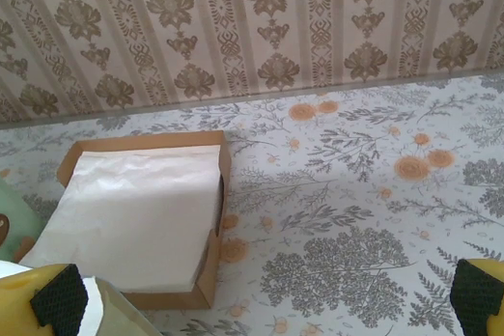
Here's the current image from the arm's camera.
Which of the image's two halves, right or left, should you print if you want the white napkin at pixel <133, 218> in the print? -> left
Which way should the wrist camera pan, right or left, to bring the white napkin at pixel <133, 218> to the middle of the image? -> left
